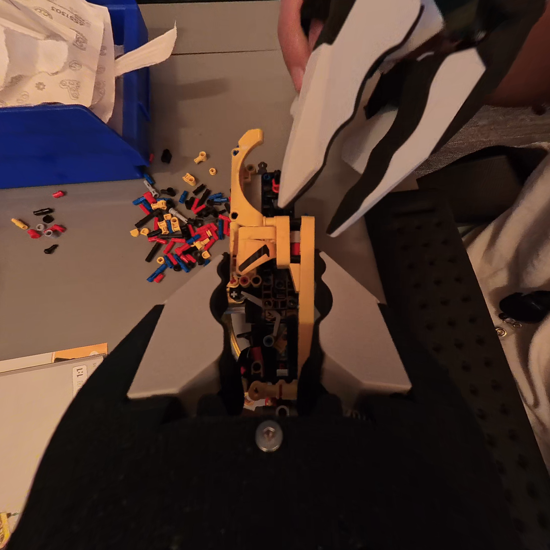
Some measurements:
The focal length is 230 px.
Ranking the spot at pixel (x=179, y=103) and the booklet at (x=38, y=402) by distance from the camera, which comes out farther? The spot at pixel (x=179, y=103).
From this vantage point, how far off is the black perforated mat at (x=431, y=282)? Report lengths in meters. Approx. 0.24 m.
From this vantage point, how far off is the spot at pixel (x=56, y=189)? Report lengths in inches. Approx. 10 in.
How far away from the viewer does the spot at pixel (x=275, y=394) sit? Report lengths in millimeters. Approx. 119 mm.
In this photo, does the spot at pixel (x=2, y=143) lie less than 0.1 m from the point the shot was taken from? No.
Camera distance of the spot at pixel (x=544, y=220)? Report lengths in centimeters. Approx. 23 cm.
